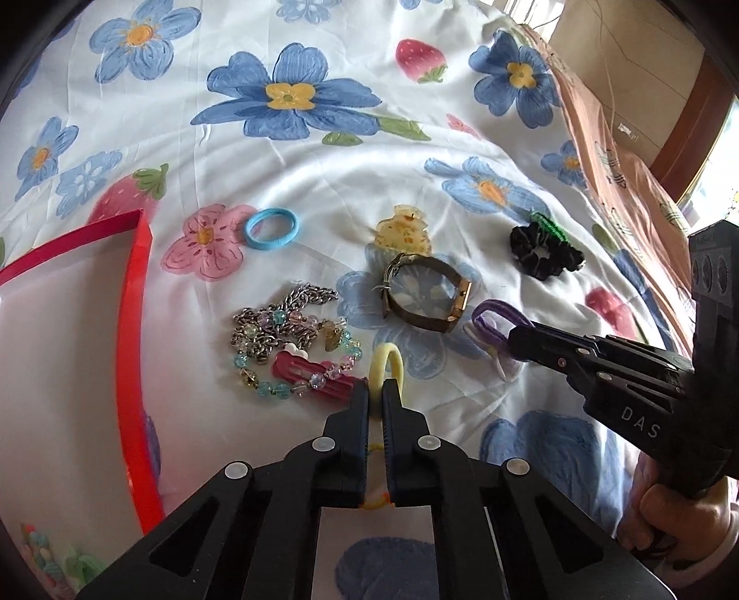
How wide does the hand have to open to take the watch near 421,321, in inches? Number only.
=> 2.2
